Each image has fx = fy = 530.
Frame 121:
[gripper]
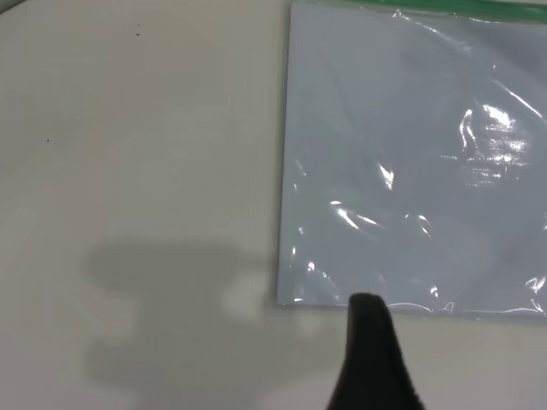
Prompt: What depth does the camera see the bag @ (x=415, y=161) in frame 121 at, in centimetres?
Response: 38.5 centimetres

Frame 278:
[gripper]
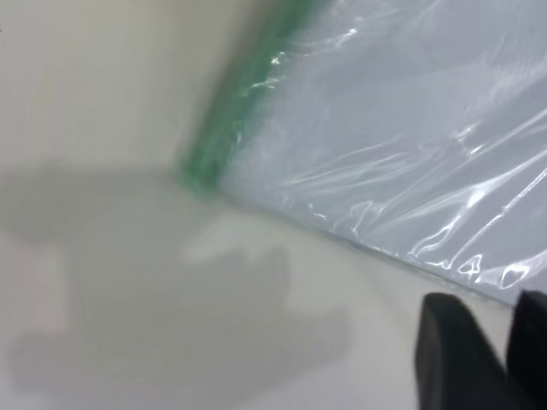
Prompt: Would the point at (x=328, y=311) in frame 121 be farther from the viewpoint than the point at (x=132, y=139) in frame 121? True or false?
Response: false

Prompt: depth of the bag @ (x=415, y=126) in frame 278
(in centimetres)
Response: 27.1 centimetres

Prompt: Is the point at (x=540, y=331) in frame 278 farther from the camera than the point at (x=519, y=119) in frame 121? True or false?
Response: false

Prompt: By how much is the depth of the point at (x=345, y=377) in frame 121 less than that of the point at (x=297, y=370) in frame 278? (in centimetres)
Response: 16.8 centimetres

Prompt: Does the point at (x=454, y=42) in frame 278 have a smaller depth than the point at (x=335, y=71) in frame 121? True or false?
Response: true

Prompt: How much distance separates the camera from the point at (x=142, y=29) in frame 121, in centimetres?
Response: 37.3 centimetres

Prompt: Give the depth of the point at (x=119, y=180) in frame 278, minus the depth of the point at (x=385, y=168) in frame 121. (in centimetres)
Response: -14.6 centimetres

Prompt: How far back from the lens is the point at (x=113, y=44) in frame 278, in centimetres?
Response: 23.3 centimetres

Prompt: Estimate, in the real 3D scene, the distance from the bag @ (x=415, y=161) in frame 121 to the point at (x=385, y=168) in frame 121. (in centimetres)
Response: 2.4 centimetres

